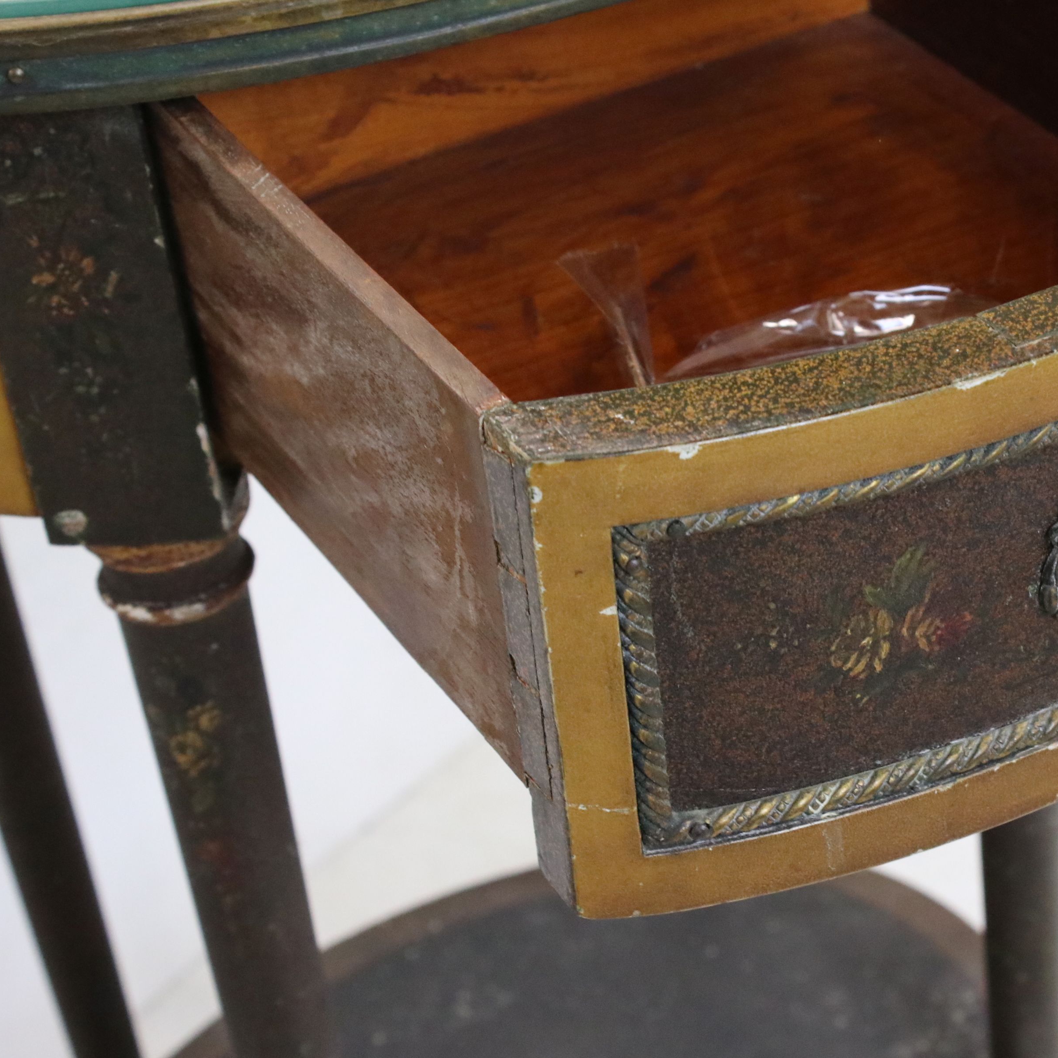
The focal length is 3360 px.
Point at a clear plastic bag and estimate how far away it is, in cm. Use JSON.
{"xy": [765, 331], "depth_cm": 116.5}
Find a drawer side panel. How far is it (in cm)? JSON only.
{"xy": [343, 411], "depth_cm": 96.8}
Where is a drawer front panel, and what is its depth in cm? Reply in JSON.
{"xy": [1007, 585], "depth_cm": 94.9}
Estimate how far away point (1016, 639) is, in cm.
96.4
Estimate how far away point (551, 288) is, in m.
1.175
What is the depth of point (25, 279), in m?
1.005
